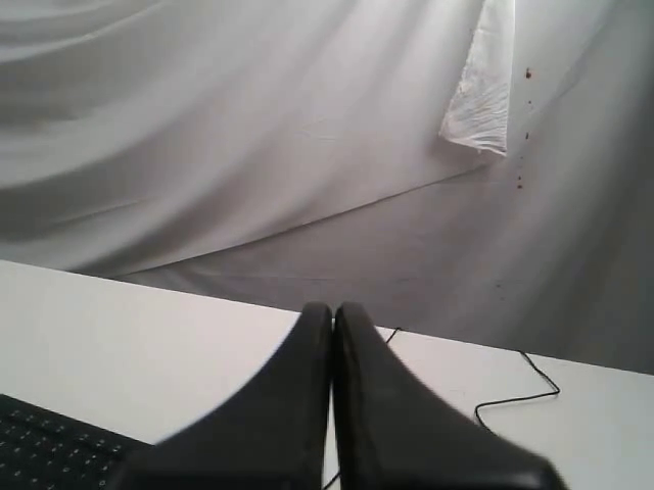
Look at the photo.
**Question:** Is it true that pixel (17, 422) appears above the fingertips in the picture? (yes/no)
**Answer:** No.

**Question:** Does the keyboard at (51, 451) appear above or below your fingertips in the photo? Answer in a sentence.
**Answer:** The keyboard at (51, 451) appears below the fingertips in the photo.

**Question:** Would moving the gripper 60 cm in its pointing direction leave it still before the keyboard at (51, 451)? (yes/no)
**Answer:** no

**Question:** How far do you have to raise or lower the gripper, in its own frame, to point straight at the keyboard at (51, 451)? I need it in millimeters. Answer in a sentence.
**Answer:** The up/down move of the end effector in its own frame that lines it up with the keyboard at (51, 451) is 267 mm down.

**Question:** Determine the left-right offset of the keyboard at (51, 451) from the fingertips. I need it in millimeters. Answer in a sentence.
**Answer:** Taken left-right from the claw, the keyboard at (51, 451) is located 238 mm to the left.

